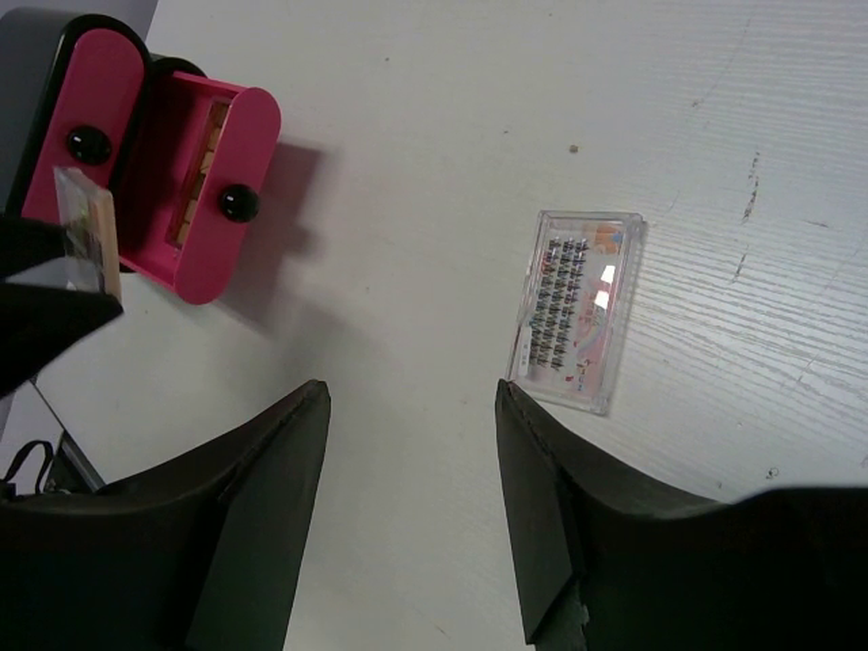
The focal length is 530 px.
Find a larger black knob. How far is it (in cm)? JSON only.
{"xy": [88, 145], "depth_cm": 41.2}
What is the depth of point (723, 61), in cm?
29.8
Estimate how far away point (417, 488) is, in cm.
37.5
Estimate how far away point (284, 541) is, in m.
0.106
